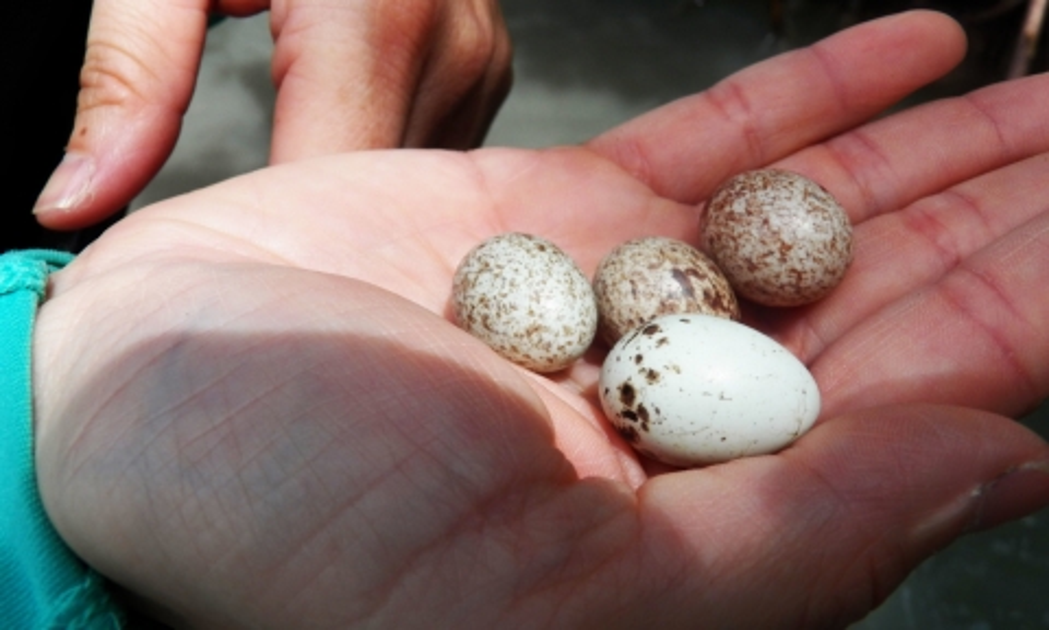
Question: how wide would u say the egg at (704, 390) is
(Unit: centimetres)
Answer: 1.4 cm.

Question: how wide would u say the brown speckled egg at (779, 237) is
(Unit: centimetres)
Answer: 1.5 cm.

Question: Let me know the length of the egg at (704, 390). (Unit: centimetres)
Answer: 2.1 cm.

